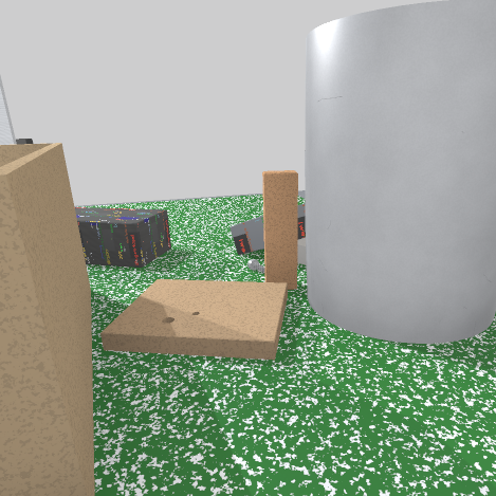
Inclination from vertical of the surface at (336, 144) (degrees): 1°
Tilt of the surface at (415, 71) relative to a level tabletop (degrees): 90°
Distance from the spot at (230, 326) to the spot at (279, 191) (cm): 10.5 centimetres
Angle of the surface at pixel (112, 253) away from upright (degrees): 0°
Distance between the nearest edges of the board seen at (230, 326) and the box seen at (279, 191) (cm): 1.0 centimetres
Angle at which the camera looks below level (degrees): 17°
